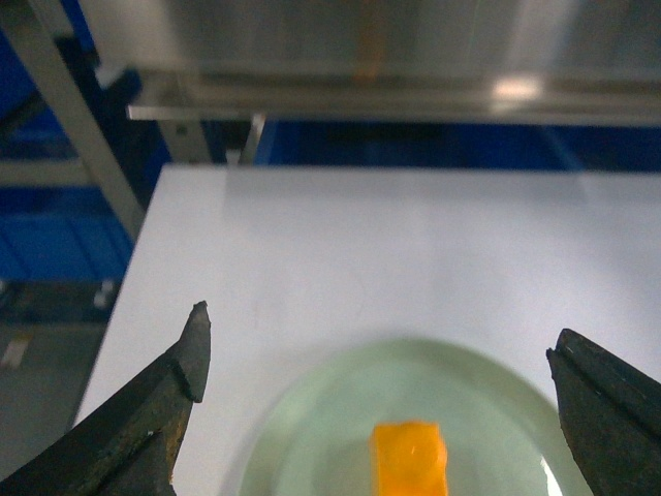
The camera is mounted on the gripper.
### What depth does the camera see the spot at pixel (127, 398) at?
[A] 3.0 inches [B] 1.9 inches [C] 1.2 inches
[A] 3.0 inches

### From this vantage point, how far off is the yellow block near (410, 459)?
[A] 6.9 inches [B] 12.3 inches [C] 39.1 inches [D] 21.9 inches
[A] 6.9 inches

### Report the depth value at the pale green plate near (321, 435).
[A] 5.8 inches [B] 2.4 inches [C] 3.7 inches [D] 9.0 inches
[D] 9.0 inches

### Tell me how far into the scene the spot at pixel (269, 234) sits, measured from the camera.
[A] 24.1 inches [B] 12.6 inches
[B] 12.6 inches

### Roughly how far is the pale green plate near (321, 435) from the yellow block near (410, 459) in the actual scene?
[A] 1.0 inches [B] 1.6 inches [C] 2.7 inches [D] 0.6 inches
[C] 2.7 inches

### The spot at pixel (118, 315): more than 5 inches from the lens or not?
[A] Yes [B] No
[A] Yes

